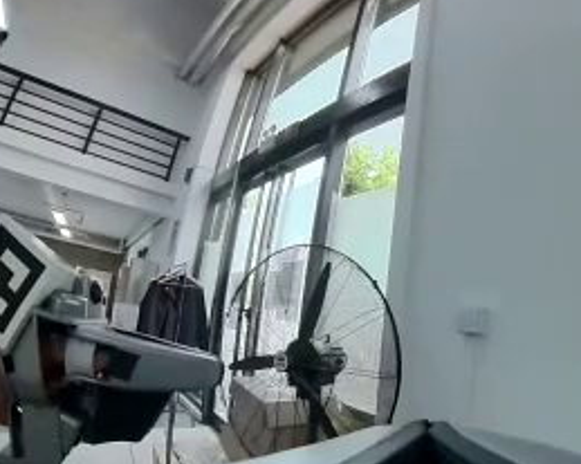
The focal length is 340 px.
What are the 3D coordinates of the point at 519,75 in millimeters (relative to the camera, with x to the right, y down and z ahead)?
(733, -576, 937)

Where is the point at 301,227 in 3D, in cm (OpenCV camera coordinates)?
(7.8, -3.3, 251.9)

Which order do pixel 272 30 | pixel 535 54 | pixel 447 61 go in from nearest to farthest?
1. pixel 535 54
2. pixel 447 61
3. pixel 272 30

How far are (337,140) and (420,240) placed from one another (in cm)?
137.9

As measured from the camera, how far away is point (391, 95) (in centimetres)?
189.4

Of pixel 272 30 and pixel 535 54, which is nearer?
pixel 535 54

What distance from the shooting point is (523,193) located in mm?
830

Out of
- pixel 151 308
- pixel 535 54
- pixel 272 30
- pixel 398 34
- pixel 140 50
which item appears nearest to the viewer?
pixel 535 54

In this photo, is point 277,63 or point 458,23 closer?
point 458,23

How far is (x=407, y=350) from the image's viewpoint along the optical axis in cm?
107.8

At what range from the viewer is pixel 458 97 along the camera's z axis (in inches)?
45.51

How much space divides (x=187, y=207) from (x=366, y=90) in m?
2.848

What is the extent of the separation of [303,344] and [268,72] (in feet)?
13.021

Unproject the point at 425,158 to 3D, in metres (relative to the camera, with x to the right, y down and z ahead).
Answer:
(0.496, -0.296, 1.224)

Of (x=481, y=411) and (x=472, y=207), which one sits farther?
(x=472, y=207)

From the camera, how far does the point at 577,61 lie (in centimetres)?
75.2

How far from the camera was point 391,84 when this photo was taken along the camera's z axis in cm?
191.5

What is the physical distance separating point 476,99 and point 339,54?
6.853 ft

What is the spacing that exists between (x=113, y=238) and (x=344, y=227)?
4625 mm

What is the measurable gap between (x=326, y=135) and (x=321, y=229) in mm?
739

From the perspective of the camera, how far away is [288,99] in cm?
347.7

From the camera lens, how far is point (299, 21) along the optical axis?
381.5 cm

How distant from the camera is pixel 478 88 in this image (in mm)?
1077
